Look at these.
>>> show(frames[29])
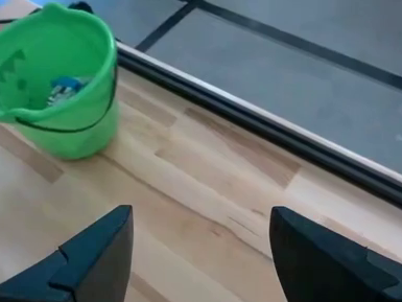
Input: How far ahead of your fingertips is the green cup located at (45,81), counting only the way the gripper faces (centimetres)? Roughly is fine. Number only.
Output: 37
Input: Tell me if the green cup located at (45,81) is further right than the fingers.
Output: No
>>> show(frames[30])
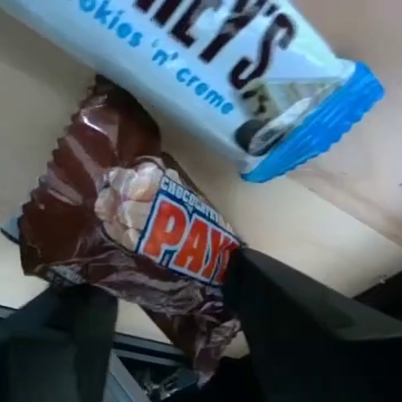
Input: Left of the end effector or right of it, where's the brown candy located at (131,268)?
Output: left
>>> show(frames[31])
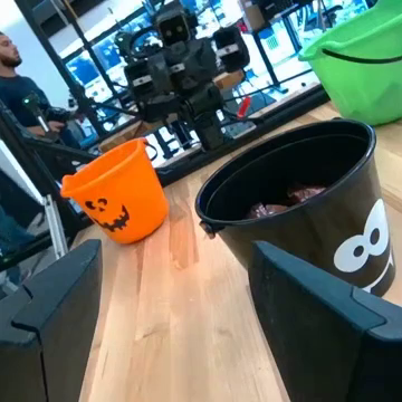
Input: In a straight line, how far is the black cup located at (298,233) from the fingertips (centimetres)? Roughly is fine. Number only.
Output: 15
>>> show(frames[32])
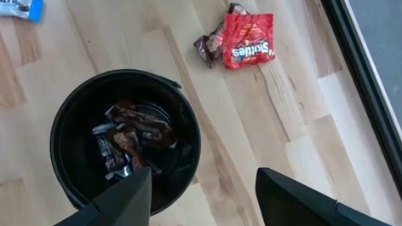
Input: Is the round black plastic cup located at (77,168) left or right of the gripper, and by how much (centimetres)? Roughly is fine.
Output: 13 to the left
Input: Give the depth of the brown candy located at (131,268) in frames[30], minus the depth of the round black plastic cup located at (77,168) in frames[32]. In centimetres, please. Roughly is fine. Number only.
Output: -24
